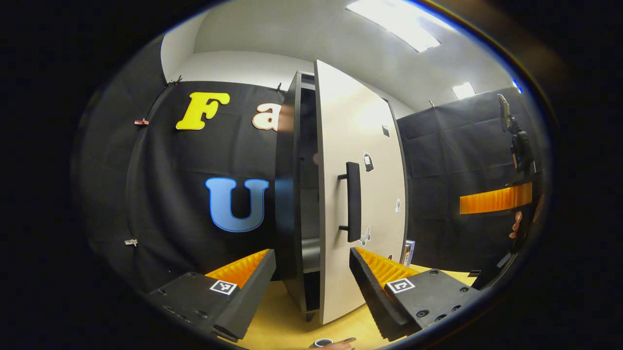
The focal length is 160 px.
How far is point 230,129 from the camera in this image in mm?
703

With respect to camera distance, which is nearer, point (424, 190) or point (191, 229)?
point (191, 229)

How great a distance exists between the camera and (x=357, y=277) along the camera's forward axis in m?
0.102

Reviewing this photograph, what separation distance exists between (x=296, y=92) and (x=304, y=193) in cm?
43.4

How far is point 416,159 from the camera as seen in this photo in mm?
1068

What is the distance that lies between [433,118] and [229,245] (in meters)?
1.677

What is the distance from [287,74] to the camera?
1123 millimetres

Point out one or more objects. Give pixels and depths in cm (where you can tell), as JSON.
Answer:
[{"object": "door", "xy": [359, 194]}, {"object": "cabinet", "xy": [287, 194], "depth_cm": 37.2}]

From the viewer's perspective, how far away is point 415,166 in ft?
3.570

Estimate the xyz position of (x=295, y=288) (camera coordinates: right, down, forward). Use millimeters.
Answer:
(-40, 340, 319)

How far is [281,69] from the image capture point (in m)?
1.099

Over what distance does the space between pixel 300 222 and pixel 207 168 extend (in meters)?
0.564

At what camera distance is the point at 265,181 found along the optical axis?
733 millimetres

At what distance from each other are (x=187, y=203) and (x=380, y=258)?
30.00 inches

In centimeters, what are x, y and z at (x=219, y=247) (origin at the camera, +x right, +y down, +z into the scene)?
(-43.2, 38.3, 58.4)

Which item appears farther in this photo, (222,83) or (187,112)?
(222,83)

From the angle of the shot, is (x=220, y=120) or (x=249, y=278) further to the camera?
(x=220, y=120)

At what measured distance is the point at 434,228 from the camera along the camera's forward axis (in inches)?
36.32
